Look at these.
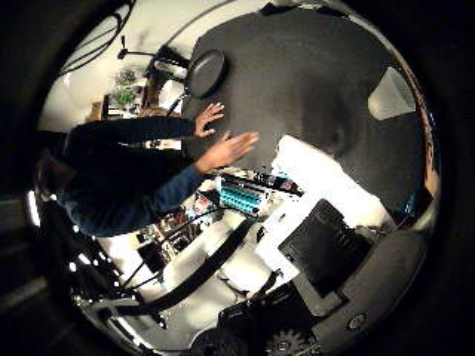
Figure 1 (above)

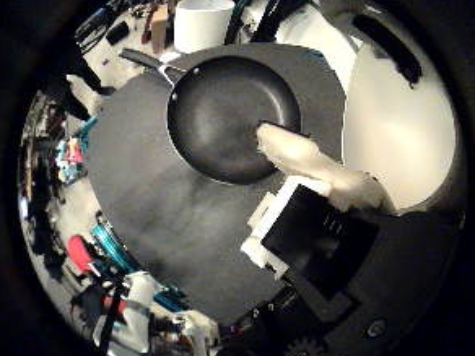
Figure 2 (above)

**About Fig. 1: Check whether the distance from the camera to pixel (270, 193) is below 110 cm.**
yes

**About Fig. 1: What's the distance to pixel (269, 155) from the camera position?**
36.0 cm

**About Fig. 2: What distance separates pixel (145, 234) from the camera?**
25.8 cm

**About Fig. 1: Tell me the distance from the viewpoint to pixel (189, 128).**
44.8 cm

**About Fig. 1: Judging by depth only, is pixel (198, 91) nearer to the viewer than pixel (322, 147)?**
no

